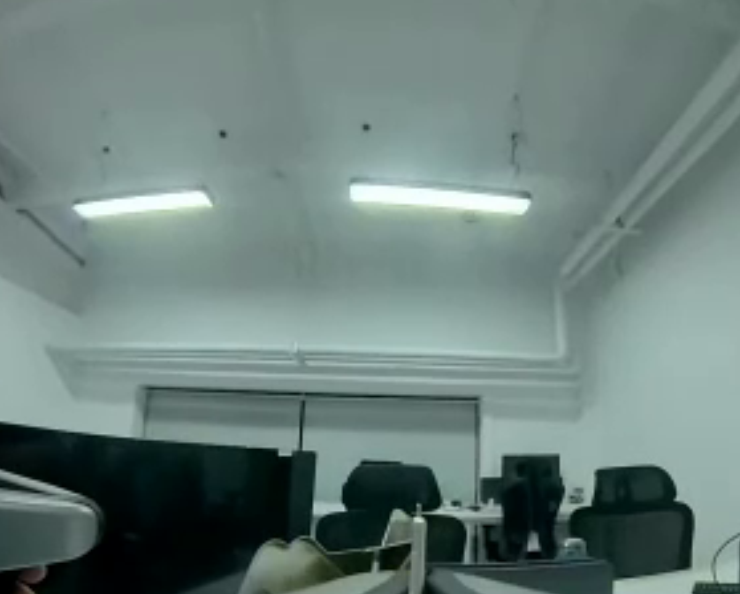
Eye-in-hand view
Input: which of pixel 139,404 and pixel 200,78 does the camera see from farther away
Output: pixel 139,404
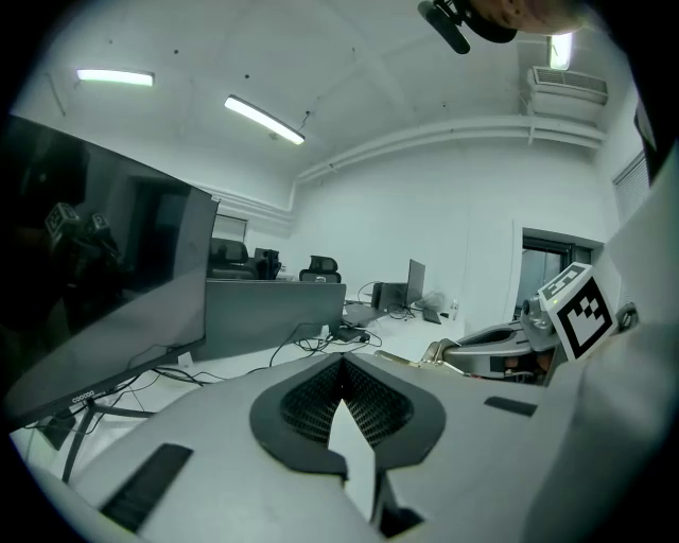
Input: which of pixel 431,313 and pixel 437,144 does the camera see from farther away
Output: pixel 437,144
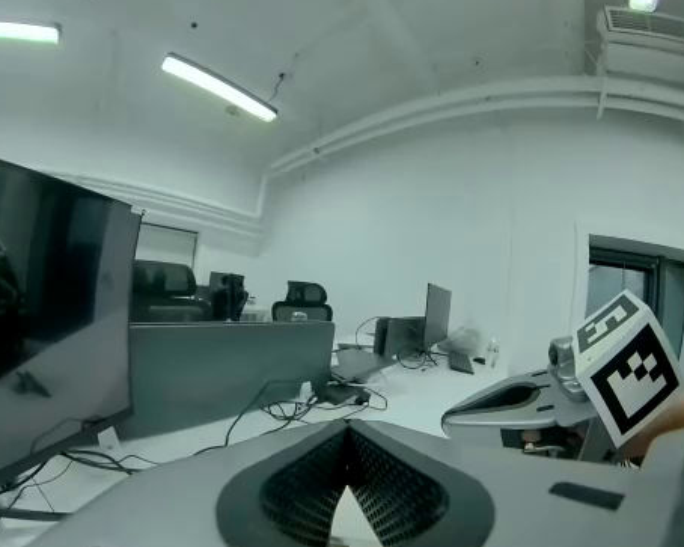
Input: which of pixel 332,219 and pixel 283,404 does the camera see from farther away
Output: pixel 332,219
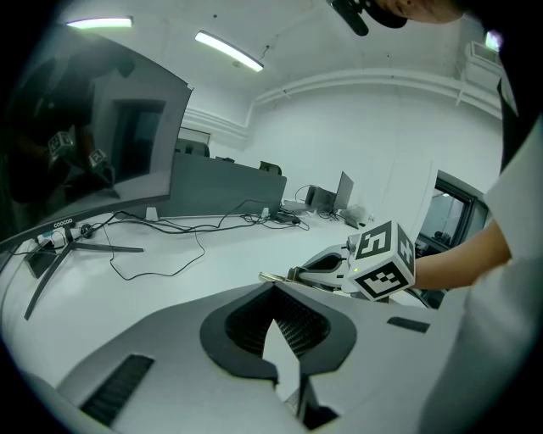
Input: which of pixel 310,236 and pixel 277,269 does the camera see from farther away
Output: pixel 310,236
